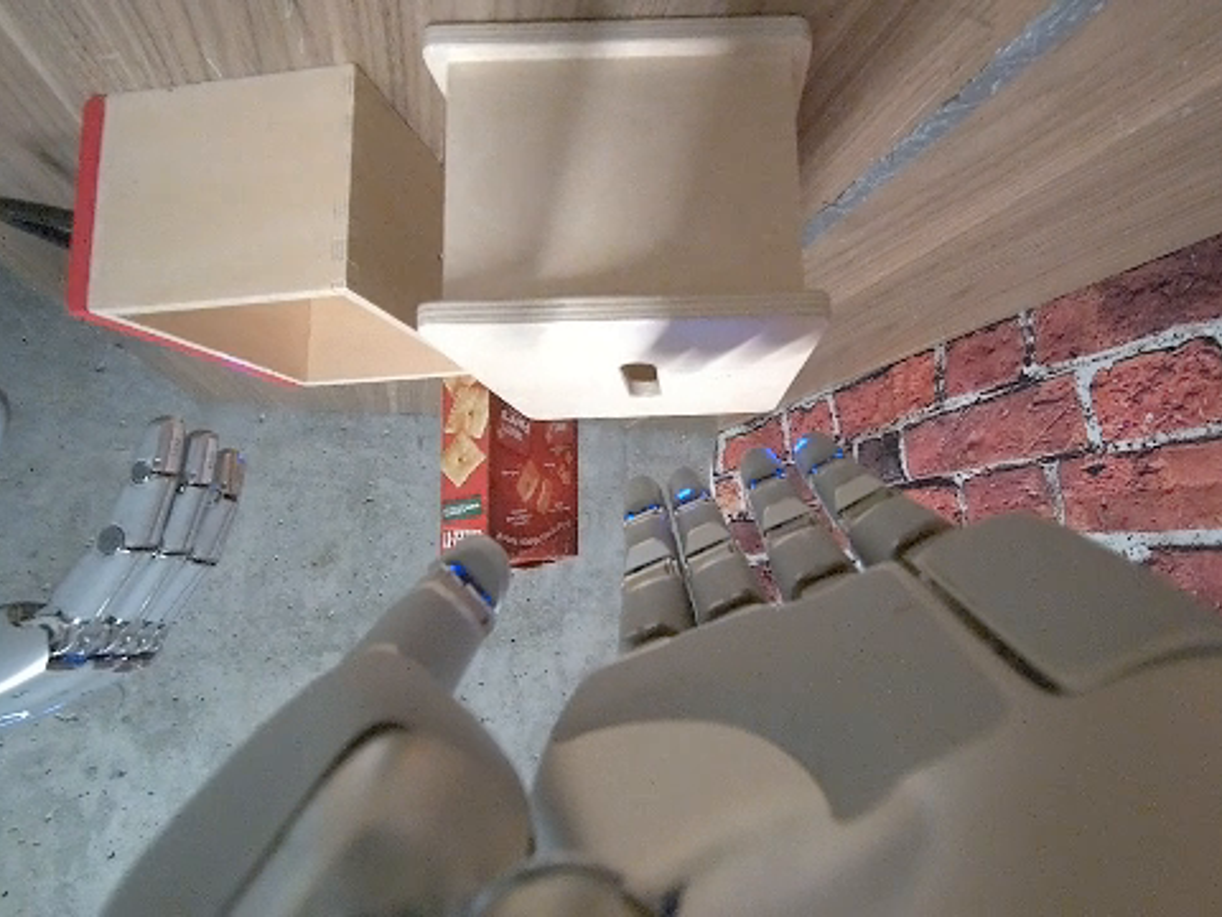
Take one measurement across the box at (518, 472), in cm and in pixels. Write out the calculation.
True span ≈ 12.4 cm
Edges: (441, 472), (576, 472)
Span in pixels = 576 - 441 = 135 px
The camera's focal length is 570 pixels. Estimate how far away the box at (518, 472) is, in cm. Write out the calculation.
Depth = focal length × true span / span in pixels = 570 × 12.4 / 135 = 52.4 cm
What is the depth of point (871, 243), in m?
0.38
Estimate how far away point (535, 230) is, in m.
0.23
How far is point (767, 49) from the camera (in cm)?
22.1
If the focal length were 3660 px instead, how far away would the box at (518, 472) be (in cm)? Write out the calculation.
Depth = focal length × true span / span in pixels = 3660 × 12.4 / 135 = 336.2 cm
